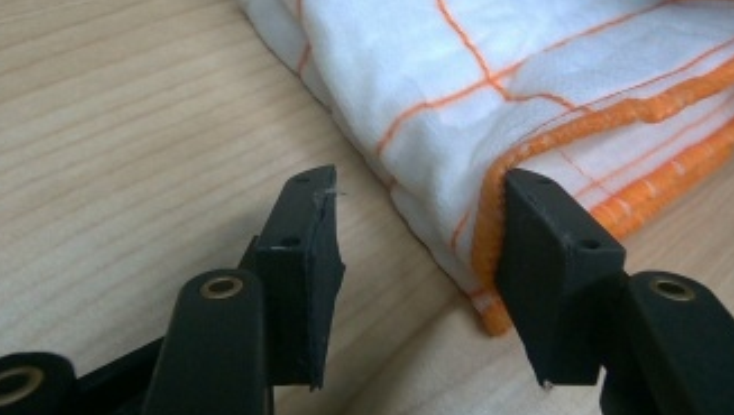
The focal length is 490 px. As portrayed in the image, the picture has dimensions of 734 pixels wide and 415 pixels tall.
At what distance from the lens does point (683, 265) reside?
0.14 metres

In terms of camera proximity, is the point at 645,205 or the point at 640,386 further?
the point at 645,205

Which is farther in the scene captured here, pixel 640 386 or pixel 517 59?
pixel 517 59

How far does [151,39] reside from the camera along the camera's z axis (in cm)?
13.4

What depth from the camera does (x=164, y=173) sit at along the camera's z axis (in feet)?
0.38

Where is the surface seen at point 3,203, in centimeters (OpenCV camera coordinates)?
(-7.9, -0.1, 10.5)

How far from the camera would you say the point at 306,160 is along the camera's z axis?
12.8 cm

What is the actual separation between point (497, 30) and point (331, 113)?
52 mm

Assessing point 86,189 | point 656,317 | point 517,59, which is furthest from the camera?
point 517,59

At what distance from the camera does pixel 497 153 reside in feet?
0.31

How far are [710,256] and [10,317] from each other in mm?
180

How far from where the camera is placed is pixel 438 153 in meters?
0.11

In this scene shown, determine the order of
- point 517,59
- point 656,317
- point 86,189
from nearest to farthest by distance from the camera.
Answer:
point 656,317, point 86,189, point 517,59

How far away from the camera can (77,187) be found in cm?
11.1

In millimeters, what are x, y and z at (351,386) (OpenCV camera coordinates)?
(-3, 38, 104)

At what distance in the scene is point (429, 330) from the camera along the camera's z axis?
0.373 feet

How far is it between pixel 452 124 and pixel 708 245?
3.75 inches

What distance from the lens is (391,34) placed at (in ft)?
0.39

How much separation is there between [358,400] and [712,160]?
12.7 centimetres

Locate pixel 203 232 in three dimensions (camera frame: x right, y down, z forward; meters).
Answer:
(-0.038, 0.006, 0.113)

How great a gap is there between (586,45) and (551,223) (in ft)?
0.28

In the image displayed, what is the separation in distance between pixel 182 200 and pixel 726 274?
6.05 inches
